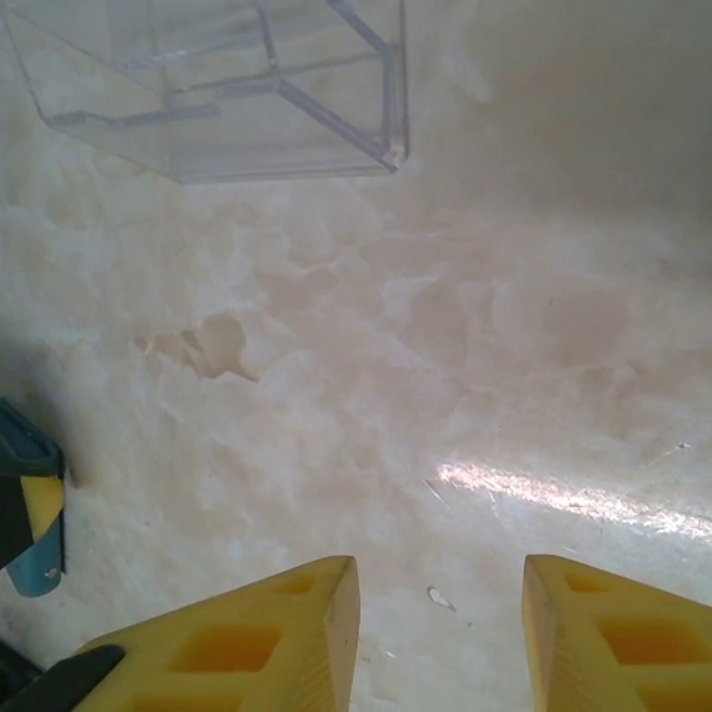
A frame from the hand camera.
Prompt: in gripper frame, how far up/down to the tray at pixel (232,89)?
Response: 70 millimetres up

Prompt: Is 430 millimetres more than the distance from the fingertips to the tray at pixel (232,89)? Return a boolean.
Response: True

